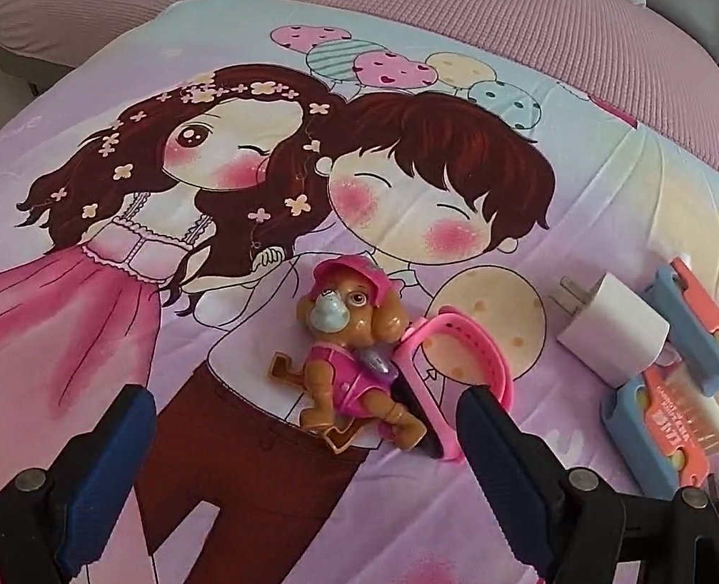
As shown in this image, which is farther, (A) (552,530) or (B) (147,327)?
(B) (147,327)

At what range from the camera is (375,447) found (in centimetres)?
16.9

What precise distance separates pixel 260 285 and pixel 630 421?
0.184 meters

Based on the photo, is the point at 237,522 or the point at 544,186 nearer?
the point at 237,522

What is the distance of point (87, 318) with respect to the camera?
0.180m

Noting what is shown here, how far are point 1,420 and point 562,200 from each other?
12.73 inches

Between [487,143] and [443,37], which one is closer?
[487,143]

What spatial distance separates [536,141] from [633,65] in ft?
0.895

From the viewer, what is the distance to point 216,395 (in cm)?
17.1

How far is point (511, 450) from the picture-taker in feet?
0.288

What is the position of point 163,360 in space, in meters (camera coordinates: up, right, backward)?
(-0.030, -0.084, -0.175)

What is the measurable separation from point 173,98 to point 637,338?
1.002ft

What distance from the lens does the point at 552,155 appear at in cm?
26.2

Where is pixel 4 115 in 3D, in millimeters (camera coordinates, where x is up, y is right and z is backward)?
(645, -1274, -1111)

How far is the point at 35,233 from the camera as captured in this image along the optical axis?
200 millimetres

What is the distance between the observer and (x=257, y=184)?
22.9cm

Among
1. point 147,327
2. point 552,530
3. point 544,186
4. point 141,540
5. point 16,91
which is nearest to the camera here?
point 552,530

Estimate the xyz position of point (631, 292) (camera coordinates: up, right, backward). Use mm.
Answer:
(-1, 125, -172)

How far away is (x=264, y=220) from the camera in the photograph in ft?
0.719

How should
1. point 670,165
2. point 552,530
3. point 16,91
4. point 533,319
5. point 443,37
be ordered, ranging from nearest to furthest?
point 552,530 → point 533,319 → point 670,165 → point 443,37 → point 16,91

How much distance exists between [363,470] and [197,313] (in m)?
0.101

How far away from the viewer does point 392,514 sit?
0.154 meters

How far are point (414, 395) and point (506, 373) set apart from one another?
1.70 inches
